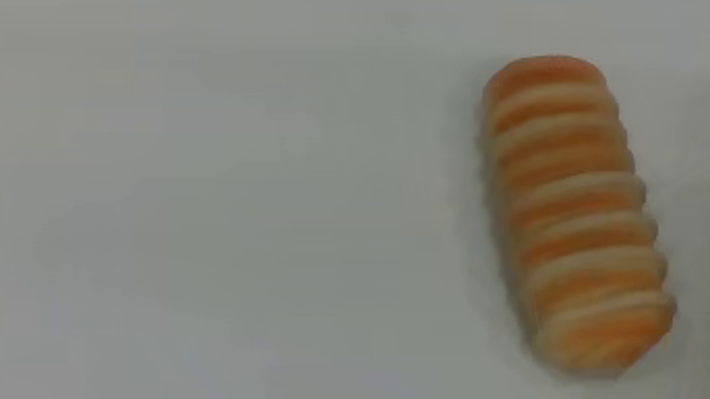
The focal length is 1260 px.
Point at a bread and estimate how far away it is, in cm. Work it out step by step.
Pixel: (586, 265)
Edge pixels: (501, 234), (645, 194)
Apparent span = √((645 − 501)² + (234 − 194)²) = 149 px
Real span ≈ 6.2 cm
Depth = focal length × real span ÷ apparent span = 1260 × 6.2 ÷ 149 = 52.4 cm
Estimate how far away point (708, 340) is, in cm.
54.8
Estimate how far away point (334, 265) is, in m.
0.547
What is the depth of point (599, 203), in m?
0.522
